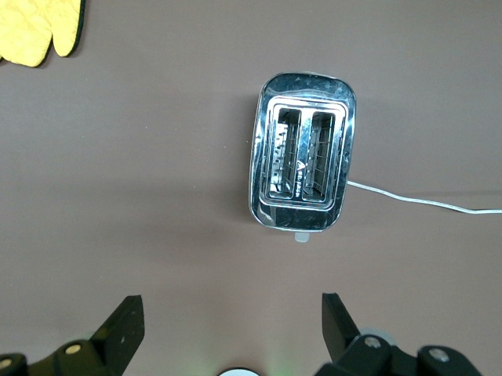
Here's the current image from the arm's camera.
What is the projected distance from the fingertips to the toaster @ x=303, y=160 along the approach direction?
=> Around 32 centimeters to go.
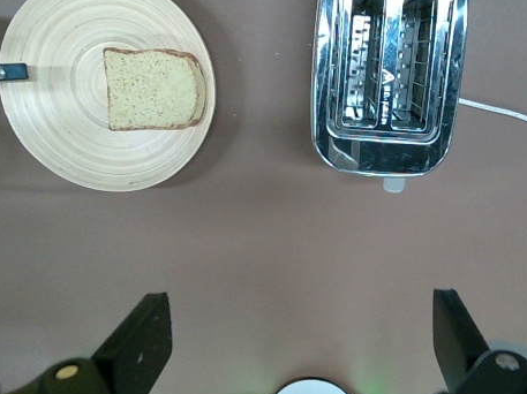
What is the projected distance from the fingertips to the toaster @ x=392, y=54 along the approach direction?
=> Around 31 centimeters to go.
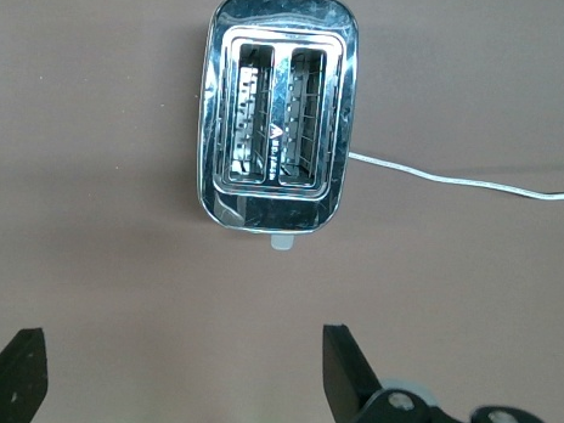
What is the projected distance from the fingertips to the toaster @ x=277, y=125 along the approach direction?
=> Around 32 centimeters to go.
